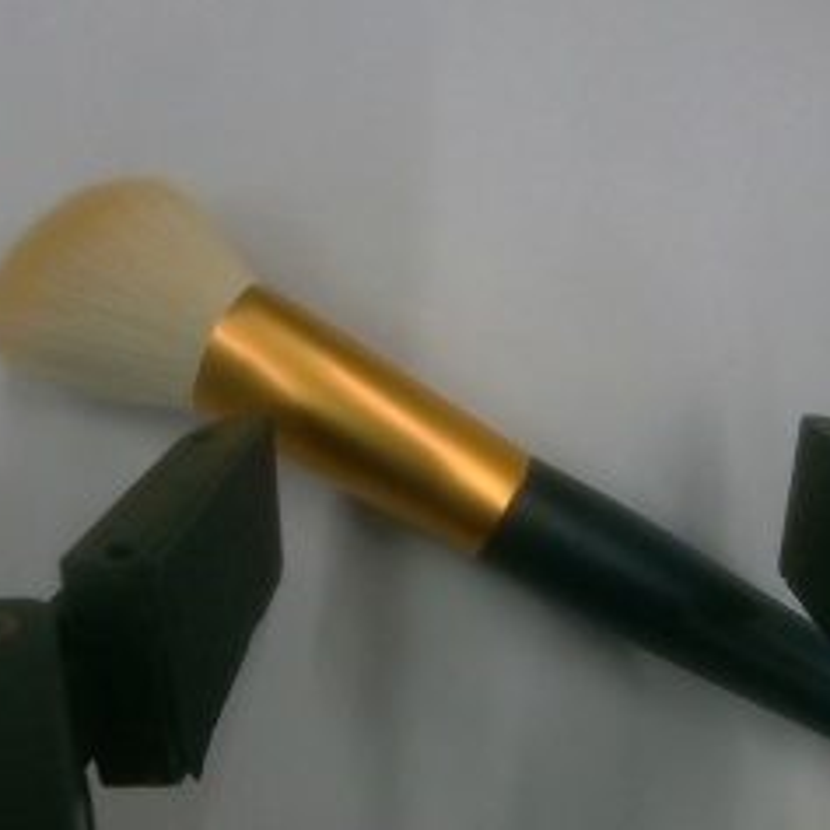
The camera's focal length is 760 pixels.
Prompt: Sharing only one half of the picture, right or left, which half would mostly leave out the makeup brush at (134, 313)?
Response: Right

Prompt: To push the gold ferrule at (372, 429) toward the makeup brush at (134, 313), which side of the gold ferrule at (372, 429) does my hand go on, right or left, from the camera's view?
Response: Right

